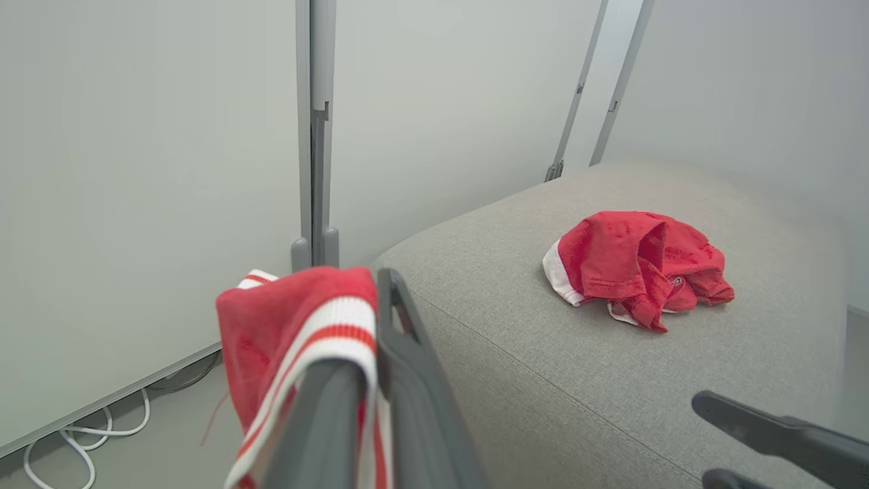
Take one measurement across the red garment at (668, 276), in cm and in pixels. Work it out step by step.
Actual span: about 20.8 cm
Opposite edges: (570, 231), (723, 302)
Span in pixels = sqrt((723 - 570)^2 + (302 - 231)^2) = 169 px
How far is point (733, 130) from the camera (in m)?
1.125
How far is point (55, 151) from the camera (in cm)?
48.7
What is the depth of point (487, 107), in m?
1.095
